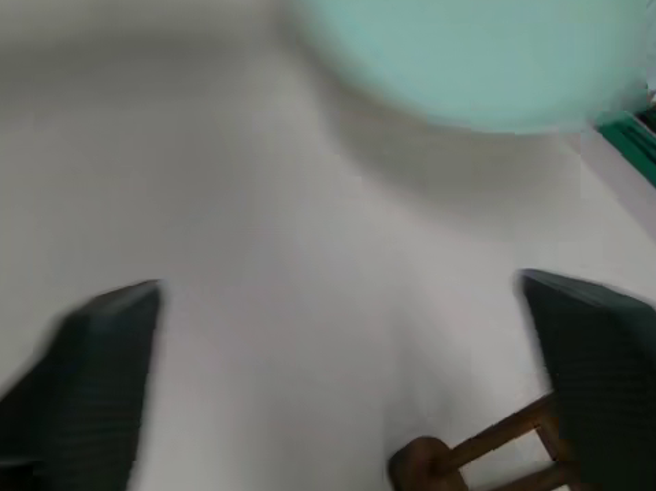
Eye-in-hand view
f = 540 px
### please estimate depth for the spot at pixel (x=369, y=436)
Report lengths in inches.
9.8

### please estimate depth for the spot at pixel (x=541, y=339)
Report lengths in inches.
3.8

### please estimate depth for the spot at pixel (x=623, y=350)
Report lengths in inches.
2.9

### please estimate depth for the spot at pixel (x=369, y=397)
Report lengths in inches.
10.3

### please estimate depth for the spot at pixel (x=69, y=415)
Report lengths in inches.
2.4

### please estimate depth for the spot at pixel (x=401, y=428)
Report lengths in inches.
10.2

